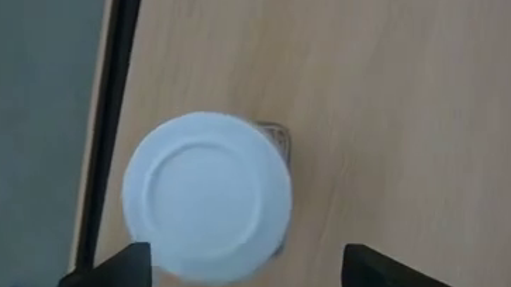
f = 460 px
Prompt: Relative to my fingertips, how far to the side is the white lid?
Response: Approximately 0.4 inches left.

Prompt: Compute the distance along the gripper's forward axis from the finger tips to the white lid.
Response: Still 0.6 inches.

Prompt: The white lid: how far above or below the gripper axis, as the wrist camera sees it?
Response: A correction of 0.6 inches up.

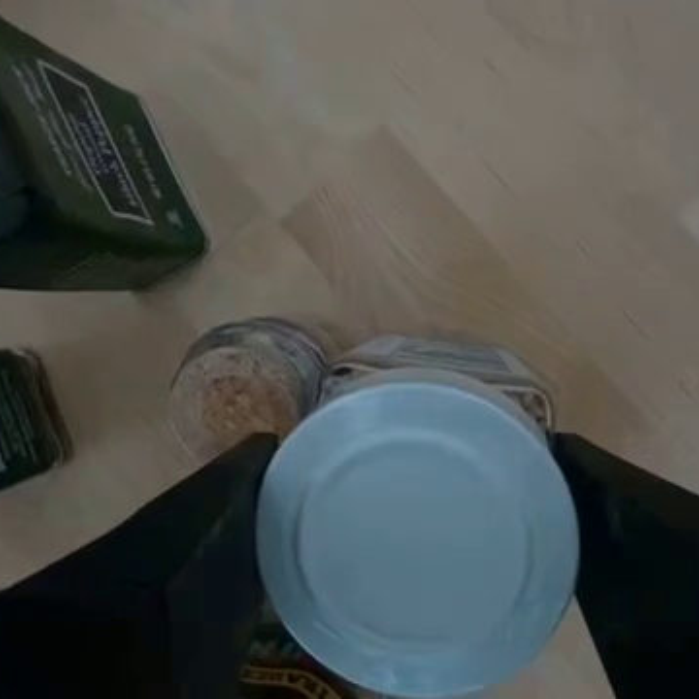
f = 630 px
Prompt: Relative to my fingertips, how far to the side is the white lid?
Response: Approximately 0.1 inches left.

